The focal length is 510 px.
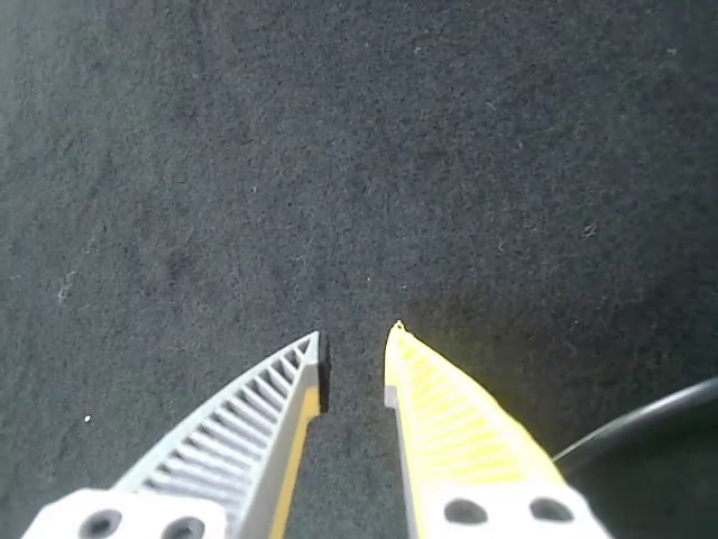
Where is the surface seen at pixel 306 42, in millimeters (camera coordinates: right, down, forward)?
(-15, -85, 196)

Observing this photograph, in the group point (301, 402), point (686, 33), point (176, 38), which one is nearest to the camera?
point (301, 402)

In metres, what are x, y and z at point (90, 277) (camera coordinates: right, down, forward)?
(-0.104, 0.006, 0.209)

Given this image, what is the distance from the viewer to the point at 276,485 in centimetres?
8.8

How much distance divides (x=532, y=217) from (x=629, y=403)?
0.06 m

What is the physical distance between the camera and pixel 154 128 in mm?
214

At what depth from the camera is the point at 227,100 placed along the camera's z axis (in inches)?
8.00

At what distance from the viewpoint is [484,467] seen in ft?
0.28

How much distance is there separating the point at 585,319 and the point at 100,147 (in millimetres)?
202

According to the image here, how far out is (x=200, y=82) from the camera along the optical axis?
21.0cm

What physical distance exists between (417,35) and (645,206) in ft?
0.31

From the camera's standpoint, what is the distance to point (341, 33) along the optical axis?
19.1cm

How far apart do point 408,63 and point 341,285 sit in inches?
3.19

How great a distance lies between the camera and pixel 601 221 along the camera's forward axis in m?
0.14

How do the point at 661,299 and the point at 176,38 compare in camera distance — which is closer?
the point at 661,299

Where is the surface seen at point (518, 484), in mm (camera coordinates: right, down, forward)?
(26, 33, 78)

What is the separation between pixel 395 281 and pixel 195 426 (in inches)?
3.32

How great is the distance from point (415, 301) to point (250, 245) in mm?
65

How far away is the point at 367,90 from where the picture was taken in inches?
7.14

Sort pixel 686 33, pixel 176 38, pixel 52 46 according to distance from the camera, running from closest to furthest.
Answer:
pixel 686 33 < pixel 176 38 < pixel 52 46

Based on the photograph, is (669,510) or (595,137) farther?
(595,137)

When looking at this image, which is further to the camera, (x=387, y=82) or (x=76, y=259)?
(x=76, y=259)

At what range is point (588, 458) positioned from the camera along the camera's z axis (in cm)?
13.3
